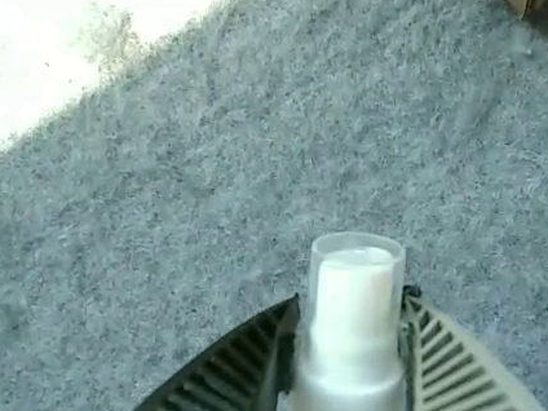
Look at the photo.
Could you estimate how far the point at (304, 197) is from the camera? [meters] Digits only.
0.202
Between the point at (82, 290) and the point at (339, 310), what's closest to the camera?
point at (339, 310)
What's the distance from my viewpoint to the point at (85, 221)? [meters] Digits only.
0.232
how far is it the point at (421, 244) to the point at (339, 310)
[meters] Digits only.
0.082
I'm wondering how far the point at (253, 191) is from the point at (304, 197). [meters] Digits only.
0.019
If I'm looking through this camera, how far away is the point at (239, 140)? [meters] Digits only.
0.209
